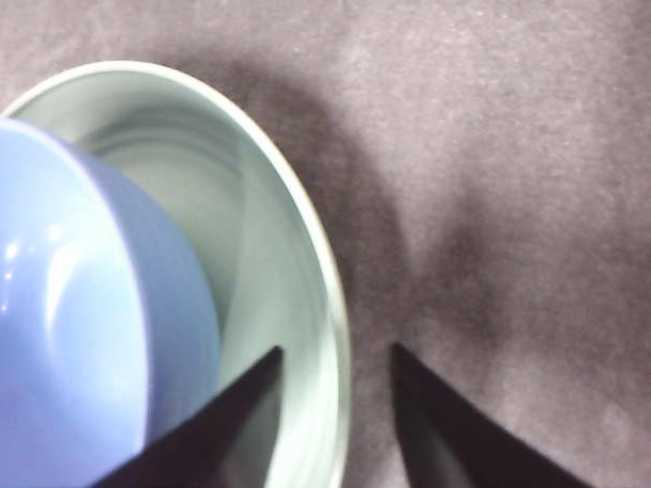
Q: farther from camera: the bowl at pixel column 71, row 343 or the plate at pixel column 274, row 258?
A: the bowl
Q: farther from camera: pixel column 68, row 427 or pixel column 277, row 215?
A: pixel column 68, row 427
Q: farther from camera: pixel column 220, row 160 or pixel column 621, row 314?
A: pixel column 220, row 160
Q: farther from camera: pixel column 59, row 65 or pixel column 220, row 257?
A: pixel column 59, row 65
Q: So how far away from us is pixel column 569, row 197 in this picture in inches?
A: roughly 4.9 inches
